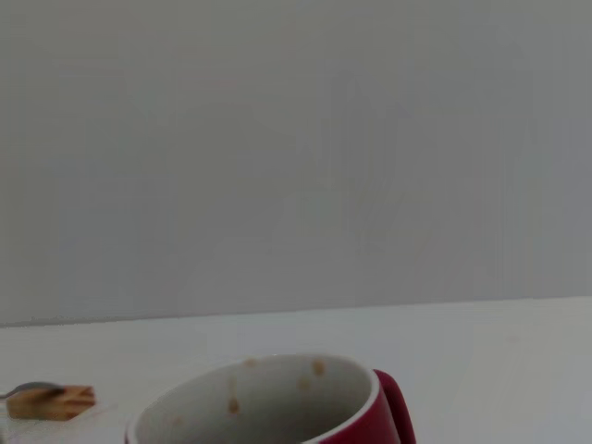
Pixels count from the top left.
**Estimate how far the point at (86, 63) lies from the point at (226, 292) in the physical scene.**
299 millimeters

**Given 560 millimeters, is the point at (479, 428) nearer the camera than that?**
Yes

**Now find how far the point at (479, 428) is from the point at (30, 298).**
616 millimeters

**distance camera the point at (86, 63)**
624 millimeters

